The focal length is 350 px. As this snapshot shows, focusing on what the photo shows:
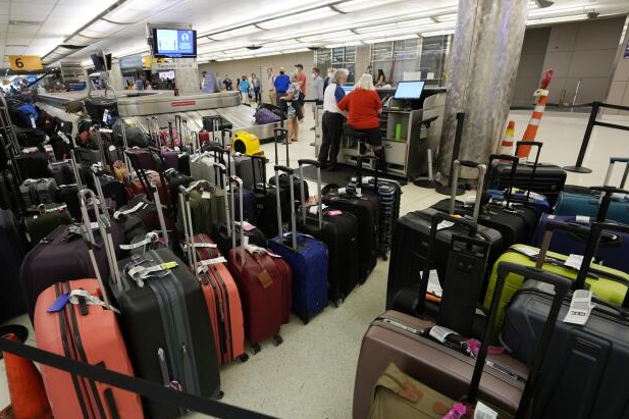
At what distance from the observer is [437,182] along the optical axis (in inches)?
214

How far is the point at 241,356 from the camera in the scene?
2051mm

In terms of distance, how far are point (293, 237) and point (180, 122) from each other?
400cm

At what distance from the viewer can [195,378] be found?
1.64 metres

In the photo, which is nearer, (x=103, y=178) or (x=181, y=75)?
(x=103, y=178)

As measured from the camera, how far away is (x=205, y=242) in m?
2.17

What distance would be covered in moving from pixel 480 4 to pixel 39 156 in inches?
229

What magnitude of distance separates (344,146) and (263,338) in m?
4.69

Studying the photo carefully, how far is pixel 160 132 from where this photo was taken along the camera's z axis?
5593 mm

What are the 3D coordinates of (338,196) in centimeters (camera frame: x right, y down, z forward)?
(17, -10, 283)

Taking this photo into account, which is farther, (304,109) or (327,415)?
(304,109)

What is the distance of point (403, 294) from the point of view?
1.85 m

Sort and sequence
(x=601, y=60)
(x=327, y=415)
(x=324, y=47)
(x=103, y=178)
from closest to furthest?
(x=327, y=415), (x=103, y=178), (x=601, y=60), (x=324, y=47)

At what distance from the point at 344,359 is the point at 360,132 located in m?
3.82

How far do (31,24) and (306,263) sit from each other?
11.0 meters

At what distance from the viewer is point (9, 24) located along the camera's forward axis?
8.09 m

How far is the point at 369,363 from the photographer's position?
4.95 feet

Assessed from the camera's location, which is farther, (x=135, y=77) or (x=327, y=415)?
(x=135, y=77)

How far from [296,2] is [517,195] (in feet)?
22.8

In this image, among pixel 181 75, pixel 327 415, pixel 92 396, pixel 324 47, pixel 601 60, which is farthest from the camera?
pixel 324 47

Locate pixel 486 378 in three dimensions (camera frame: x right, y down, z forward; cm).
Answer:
(60, 60, 134)

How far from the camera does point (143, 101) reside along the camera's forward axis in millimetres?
6407

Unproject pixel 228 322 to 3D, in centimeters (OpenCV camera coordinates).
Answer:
(-49, 63, 188)
